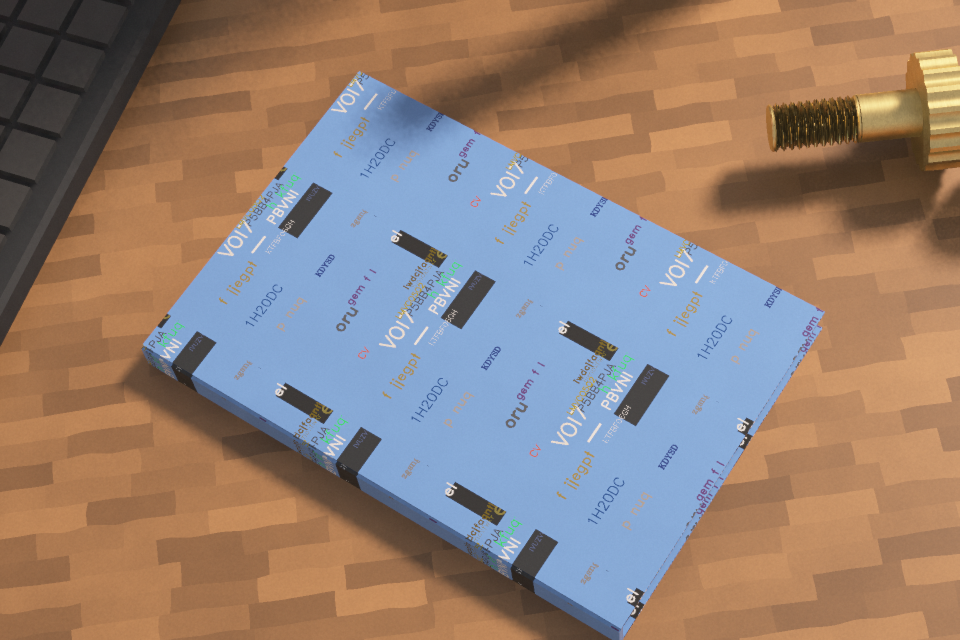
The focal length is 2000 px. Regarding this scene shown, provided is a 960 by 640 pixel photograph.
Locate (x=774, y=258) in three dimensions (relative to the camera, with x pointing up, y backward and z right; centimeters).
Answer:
(2.0, -64.7, 9.5)

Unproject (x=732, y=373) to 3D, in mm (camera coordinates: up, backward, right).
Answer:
(-16, -616, 78)

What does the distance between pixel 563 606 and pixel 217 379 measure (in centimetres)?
13.1

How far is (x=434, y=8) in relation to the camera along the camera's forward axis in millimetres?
703

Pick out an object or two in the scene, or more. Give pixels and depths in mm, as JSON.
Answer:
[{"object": "bolt", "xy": [884, 115], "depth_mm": 638}]

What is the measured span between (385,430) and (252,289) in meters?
0.067

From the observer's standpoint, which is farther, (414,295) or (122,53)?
(122,53)

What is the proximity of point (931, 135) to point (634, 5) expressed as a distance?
122mm

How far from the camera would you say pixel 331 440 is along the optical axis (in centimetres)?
61.6

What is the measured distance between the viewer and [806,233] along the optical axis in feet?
2.133

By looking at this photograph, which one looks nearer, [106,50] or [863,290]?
[863,290]

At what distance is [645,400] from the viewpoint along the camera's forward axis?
614 mm

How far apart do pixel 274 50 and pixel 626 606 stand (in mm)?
241

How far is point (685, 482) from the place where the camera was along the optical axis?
601 millimetres

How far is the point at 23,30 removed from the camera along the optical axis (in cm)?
69.1

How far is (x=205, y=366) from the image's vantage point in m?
0.632

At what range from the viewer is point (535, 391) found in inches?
24.36

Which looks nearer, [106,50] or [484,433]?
[484,433]
